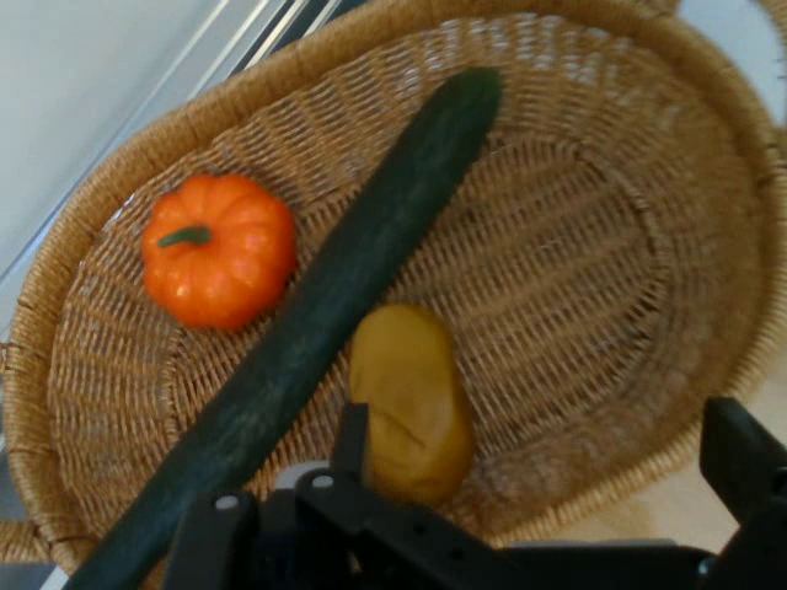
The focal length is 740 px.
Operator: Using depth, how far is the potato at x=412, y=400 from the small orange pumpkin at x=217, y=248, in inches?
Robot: roughly 5 inches
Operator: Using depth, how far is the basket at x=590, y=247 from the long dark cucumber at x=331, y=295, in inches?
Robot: roughly 5 inches
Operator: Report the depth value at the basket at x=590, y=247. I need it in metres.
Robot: roughly 0.38 metres
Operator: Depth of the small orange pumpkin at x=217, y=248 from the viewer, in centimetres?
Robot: roughly 37 centimetres
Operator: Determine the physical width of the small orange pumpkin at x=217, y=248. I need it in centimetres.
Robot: roughly 8 centimetres
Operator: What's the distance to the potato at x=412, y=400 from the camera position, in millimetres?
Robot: roughly 314 millimetres
